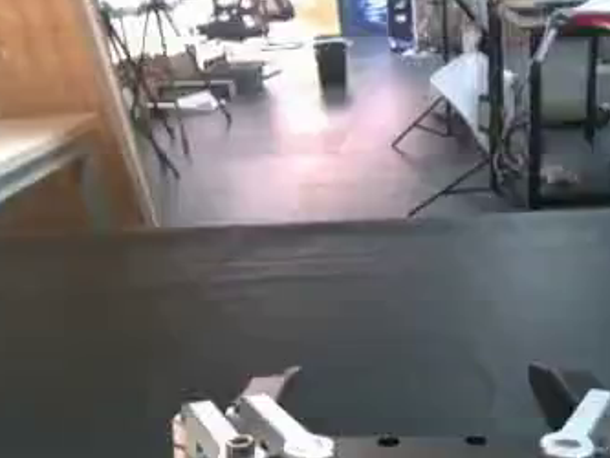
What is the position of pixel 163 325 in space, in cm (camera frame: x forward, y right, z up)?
(48.1, -10.7, -7.4)

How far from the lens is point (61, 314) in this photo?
0.526 metres

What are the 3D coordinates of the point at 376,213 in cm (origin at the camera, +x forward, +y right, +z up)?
(268.7, 32.8, 7.0)

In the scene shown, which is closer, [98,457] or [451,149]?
[98,457]

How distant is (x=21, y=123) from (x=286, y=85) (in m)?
4.525

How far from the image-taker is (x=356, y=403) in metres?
0.358

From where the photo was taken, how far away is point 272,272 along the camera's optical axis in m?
0.529

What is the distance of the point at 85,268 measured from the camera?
23.76 inches

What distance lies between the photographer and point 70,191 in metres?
1.283

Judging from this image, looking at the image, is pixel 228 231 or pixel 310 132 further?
pixel 310 132

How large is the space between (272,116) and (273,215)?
1.917 meters

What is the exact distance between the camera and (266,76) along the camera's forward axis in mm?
5958

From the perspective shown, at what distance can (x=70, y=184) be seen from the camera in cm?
126.9

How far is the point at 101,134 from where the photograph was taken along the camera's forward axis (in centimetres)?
129.5

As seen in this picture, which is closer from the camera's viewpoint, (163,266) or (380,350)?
(380,350)

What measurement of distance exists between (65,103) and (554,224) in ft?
3.957

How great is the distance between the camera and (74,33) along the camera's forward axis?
4.454 feet

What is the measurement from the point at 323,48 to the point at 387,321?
17.093 feet

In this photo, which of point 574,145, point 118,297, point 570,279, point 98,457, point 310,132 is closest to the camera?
point 98,457

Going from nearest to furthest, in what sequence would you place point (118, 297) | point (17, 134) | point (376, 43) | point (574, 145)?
point (118, 297) < point (17, 134) < point (574, 145) < point (376, 43)

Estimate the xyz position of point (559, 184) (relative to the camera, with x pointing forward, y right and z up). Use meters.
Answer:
(2.606, 1.166, 0.207)

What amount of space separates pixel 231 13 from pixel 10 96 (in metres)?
5.035

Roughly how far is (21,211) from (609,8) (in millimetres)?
1599
